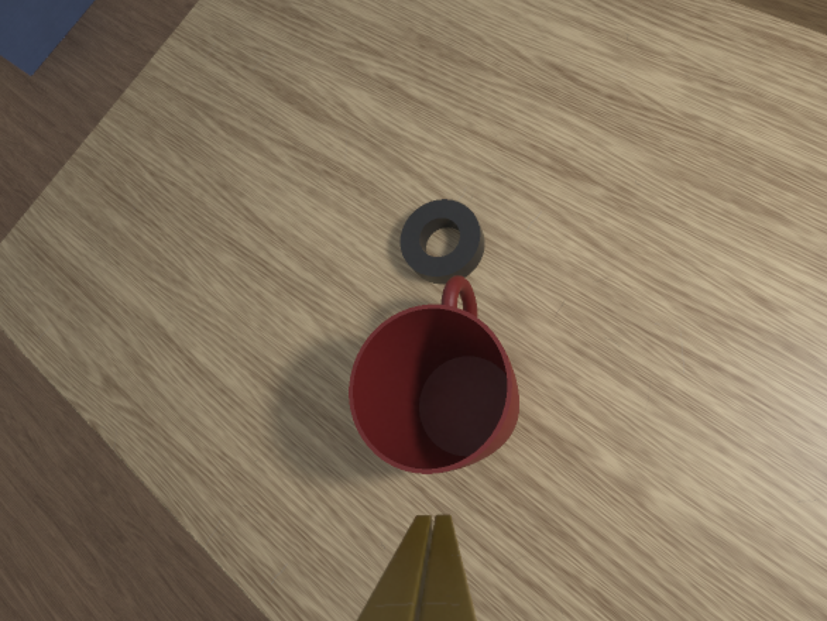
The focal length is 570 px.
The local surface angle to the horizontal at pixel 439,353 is 83°.
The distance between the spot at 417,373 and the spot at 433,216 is 122 mm.
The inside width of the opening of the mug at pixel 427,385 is 89 mm.
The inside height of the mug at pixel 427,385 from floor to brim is 102 mm.
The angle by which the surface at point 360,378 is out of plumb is 4°.
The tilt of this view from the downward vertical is 23°.
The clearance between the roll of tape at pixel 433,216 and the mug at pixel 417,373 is 33 mm.
